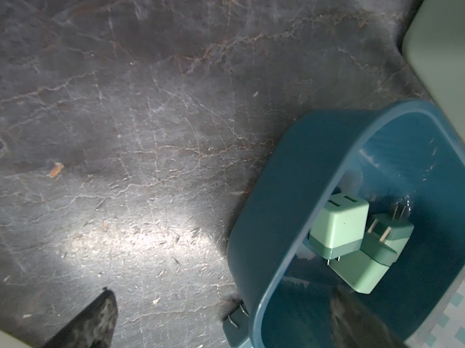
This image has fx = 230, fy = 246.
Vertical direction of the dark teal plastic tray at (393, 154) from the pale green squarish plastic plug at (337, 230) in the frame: up
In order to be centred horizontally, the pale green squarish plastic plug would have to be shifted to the left.
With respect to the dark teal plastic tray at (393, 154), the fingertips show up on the left side of the frame.
